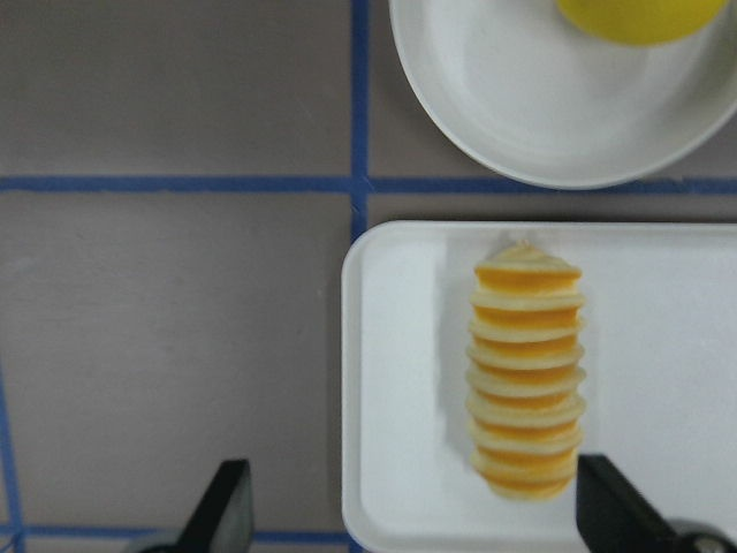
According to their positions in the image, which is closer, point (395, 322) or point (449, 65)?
point (449, 65)

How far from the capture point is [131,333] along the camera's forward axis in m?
0.34

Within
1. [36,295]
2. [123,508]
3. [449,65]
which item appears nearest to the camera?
[449,65]

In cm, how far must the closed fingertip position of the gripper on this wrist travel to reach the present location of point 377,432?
19.2

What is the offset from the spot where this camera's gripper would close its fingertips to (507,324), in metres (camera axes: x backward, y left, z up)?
(-0.135, -0.063, 0.031)

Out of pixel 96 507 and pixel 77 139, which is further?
pixel 96 507

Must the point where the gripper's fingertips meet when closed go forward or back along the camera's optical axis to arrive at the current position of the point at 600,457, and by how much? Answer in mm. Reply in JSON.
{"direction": "back", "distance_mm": 20}

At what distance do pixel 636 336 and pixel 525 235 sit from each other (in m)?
0.09

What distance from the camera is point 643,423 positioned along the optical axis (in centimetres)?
33.8

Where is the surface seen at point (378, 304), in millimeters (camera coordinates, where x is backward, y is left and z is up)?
(-328, -5, -17)

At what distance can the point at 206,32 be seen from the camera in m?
0.30

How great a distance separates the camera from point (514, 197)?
0.31 metres

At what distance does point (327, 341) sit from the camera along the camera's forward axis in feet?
1.10

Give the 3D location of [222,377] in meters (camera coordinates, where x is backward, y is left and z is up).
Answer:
(-0.344, 0.095, -0.065)

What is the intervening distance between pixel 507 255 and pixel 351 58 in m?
0.14

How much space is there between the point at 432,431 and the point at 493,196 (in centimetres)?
15.4

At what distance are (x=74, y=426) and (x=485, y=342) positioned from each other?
27.4 cm

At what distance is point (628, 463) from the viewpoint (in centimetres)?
34.4

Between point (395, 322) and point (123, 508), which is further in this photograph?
point (123, 508)

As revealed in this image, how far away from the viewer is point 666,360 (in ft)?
1.08

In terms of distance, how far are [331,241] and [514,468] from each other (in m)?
0.17

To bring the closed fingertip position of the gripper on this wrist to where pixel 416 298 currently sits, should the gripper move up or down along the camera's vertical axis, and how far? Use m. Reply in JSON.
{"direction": "up", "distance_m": 0.044}

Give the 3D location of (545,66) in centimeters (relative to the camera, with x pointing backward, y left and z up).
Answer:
(-29.2, -9.5, 11.5)

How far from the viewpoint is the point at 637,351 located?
32.9cm

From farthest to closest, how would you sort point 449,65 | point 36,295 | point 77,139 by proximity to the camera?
point 36,295
point 77,139
point 449,65

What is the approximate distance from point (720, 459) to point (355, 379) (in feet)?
0.79

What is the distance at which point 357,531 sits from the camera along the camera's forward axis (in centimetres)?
35.4
